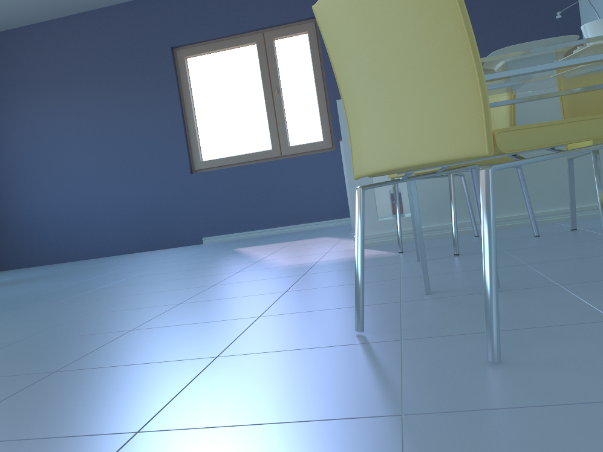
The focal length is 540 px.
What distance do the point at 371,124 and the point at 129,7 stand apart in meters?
5.05

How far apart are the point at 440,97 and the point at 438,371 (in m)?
0.45

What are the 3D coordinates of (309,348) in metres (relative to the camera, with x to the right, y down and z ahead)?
(0.02, 0.25, 1.10)

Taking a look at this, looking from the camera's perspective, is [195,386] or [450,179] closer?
[195,386]

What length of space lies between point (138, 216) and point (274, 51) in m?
2.15

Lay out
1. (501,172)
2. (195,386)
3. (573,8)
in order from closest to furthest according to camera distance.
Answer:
(195,386), (501,172), (573,8)

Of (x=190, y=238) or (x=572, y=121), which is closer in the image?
(x=572, y=121)

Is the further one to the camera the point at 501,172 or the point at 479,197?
the point at 501,172

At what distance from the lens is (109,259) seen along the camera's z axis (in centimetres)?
510

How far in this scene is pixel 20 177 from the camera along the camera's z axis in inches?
224

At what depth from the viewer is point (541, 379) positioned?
30.3 inches

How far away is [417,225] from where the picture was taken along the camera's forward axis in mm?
1444

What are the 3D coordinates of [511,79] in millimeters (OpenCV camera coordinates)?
(656, -457, 1675)

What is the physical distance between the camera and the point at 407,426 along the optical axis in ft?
2.24

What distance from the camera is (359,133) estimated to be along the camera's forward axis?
1.11m

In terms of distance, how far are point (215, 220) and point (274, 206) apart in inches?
24.3

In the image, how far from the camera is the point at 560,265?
62.4 inches

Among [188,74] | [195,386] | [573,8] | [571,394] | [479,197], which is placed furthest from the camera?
[188,74]

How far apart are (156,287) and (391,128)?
67.7 inches

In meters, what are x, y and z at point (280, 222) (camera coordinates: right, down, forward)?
(-0.20, -0.03, 5.23)

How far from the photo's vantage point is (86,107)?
5502 mm

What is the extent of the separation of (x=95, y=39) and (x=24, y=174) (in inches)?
63.5

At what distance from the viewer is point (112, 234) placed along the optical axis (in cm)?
556
